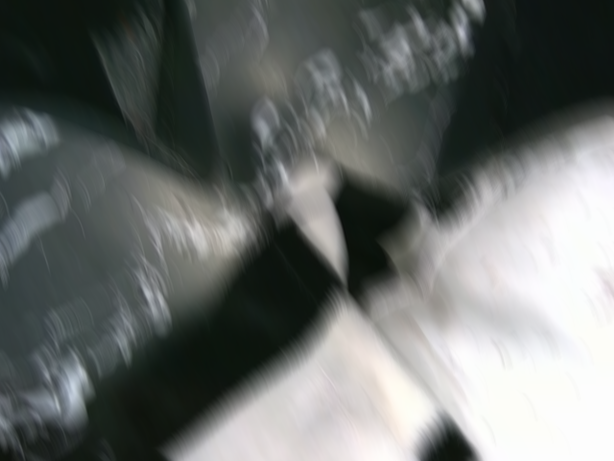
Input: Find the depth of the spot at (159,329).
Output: 25 centimetres
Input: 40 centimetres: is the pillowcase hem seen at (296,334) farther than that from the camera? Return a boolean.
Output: false
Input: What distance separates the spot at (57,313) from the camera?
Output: 24 centimetres
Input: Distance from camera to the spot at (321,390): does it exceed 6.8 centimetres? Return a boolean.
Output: true
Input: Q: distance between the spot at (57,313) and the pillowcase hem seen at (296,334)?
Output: 17 centimetres
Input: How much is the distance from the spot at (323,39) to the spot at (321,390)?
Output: 22 centimetres
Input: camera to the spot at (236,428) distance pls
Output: 15 centimetres
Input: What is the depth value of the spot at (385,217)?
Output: 22 centimetres
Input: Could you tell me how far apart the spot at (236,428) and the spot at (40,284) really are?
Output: 17 centimetres
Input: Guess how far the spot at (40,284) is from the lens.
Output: 24 centimetres
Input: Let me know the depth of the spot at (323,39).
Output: 26 centimetres
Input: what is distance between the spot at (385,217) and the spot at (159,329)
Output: 16 centimetres
